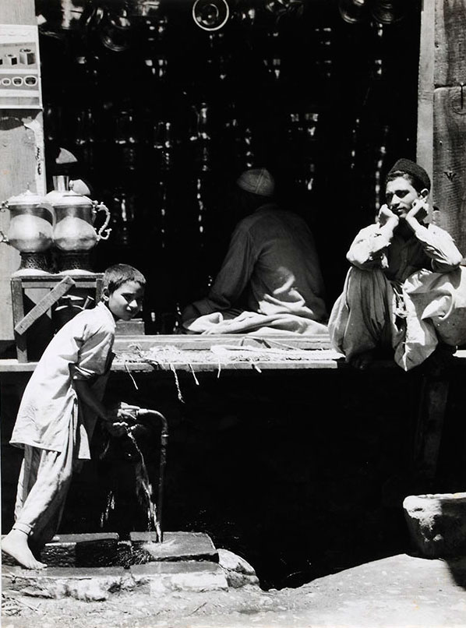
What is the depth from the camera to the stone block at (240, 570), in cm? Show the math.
Edge pixels: (223, 548), (240, 587)
Physical size across the line of sight ≈ 23.9 cm
Size in pixels = √((240 - 223)² + (587 - 548)²) = 43 px
Focal length ≈ 1120 px
Distance = focal length × physical size / size in pixels = 1120 × 23.9 / 43 = 622.5 cm
